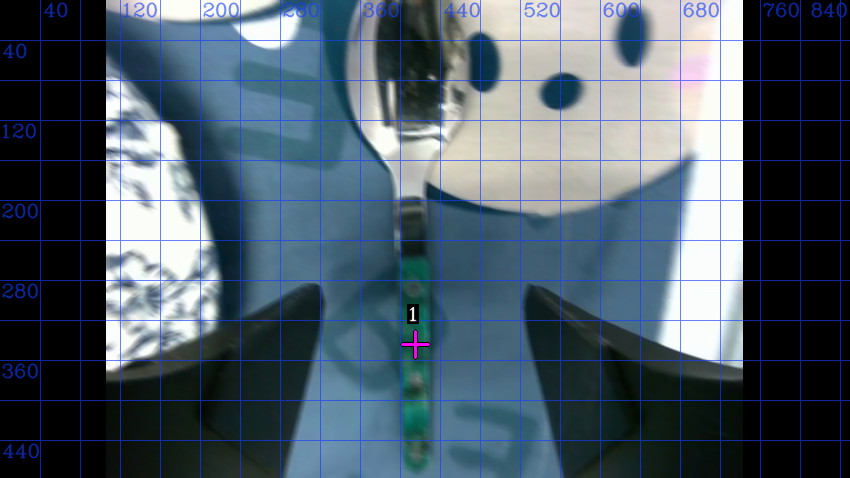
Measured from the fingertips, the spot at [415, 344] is 32 mm away.
